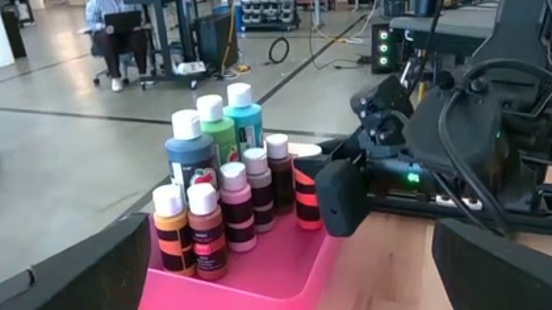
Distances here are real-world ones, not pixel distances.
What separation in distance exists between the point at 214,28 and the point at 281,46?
4.249 ft

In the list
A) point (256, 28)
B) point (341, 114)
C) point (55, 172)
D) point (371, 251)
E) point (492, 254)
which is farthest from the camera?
point (256, 28)

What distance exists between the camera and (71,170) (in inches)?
104.00

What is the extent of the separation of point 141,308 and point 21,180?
8.518 feet

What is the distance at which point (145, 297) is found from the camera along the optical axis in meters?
0.381

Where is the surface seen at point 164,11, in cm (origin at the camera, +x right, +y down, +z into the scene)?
(-113.7, -146.8, 429.5)

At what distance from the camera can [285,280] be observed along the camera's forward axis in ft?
1.421

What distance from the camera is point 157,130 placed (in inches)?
124.03

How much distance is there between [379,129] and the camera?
38.5 cm

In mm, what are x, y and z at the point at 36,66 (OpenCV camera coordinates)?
(-3050, -1129, 5242)

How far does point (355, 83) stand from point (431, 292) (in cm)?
361.0

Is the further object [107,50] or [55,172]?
[107,50]

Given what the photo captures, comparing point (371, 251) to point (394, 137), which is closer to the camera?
point (394, 137)

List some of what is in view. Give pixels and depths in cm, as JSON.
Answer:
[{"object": "tray", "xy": [251, 301], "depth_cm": 32.9}]

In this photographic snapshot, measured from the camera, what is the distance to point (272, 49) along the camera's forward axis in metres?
5.127

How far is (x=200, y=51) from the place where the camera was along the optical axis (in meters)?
4.363

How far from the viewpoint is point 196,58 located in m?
4.356

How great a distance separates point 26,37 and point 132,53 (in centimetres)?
288.3
